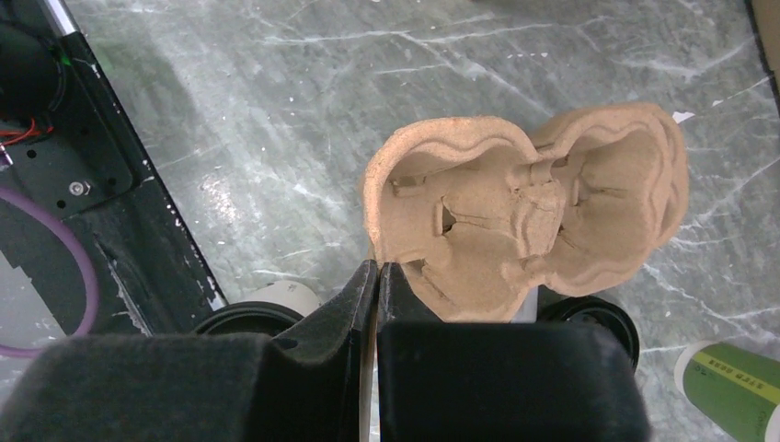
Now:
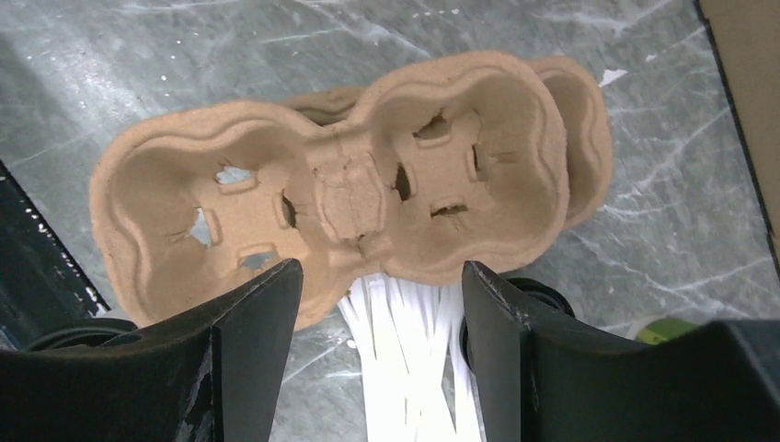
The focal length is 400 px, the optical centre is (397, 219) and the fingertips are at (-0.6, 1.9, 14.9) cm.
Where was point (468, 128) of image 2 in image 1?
[579, 161]
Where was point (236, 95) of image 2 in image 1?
[350, 117]
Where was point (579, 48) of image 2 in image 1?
[651, 91]
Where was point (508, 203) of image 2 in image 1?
[597, 228]
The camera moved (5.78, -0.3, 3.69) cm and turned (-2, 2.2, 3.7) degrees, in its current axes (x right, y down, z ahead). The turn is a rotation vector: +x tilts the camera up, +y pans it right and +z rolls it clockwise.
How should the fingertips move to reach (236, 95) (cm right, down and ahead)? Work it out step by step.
Match in image 1: (350, 117)
Lens distortion: small
With the camera's turn undone = (350, 117) rotated by (2, -2.2, -3.7) degrees = (327, 105)
Disparity in x = 327 - 236 = 91 px
Pixels from centre = 327 - 397 = -70 px
Depth = (focal length · move right - pixels from centre · move ahead) / disparity = (400 · 5.78 - (-70) · 3.69) / 91 = (2312 - (-258.3)) / 91 = 2570.3 / 91 = 28.2 cm
Right of the camera = (x - centre x) · depth / focal length = (236 - 397) · 28.2 / 400 = -11.4 cm
Down from the camera = (y - centre y) · depth / focal length = (95 - 219) · 28.2 / 400 = -8.7 cm
From the fingertips = (right, down, depth) - fingertips = (-11.4, -8.7, 28.2) - (-0.6, 1.9, 14.9) = (-10.8, -10.6, 13.3) cm
If I closed now, would that point be between the fingertips? no
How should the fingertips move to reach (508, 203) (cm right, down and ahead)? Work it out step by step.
Match in image 1: (597, 228)
Lens distortion: small
With the camera's turn undone = (597, 228) rotated by (2, -2.2, -3.7) degrees = (578, 202)
Disparity in x = 578 - 508 = 70 px
Pixels from centre = 578 - 397 = 181 px
Depth = (focal length · move right - pixels from centre · move ahead) / disparity = (400 · 5.78 - 181 · 3.69) / 70 = (2312 - 667.89) / 70 = 1644.11 / 70 = 23.5 cm
Right of the camera = (x - centre x) · depth / focal length = (508 - 397) · 23.5 / 400 = 6.5 cm
Down from the camera = (y - centre y) · depth / focal length = (203 - 219) · 23.5 / 400 = -0.9 cm
From the fingertips = (right, down, depth) - fingertips = (6.5, -0.9, 23.5) - (-0.6, 1.9, 14.9) = (7.1, -2.8, 8.6) cm
If I closed now, would that point be between the fingertips? no
